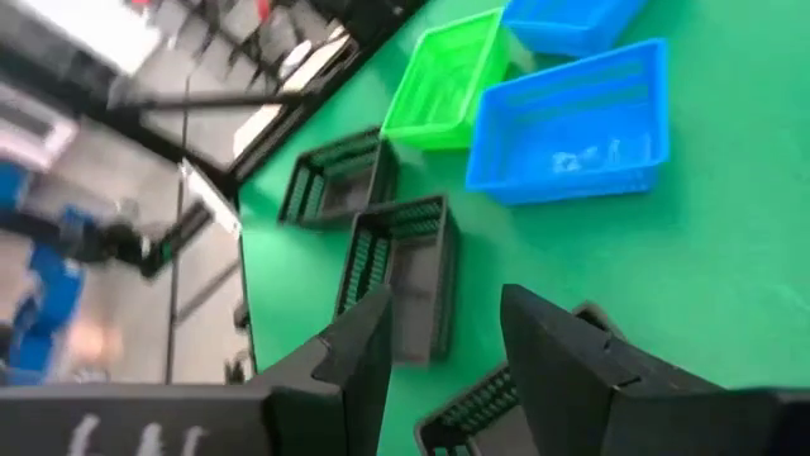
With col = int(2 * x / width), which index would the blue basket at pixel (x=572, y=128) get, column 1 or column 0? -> Column 1.
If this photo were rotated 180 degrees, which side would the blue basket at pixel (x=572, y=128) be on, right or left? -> Left.
